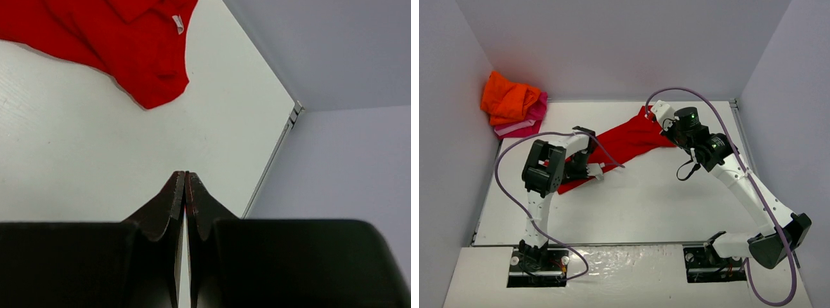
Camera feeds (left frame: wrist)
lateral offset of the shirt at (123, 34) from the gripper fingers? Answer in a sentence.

The sideways correction needed to align the end effector with the shirt at (123, 34) is 9.2 centimetres left.

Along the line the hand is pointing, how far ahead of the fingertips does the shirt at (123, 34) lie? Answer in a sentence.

Along the gripper's pointing direction, the shirt at (123, 34) lies ahead of the fingertips by 30.4 centimetres.

